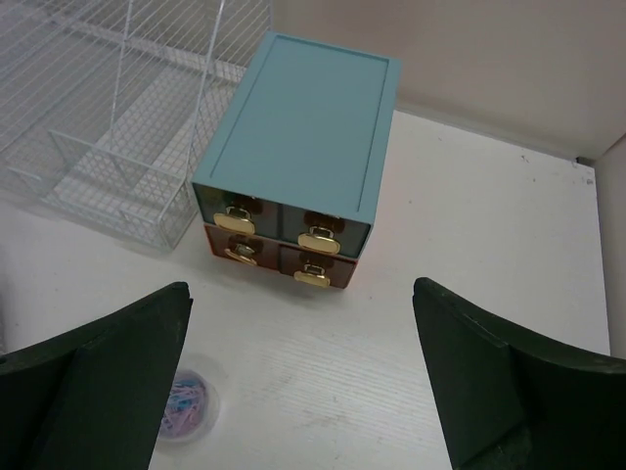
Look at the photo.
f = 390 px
The cup at 184,399 is at a depth of 34.0 cm.
The camera's distance to the point at 485,214 comes out to 52.7 cm.
The camera's distance to the point at 209,76 comes out to 61.3 cm.
Going straight from the point at 244,52 to the cup at 184,399 covers 53.5 cm.
The distance between the lens and the point at 267,216 is 35.4 cm.
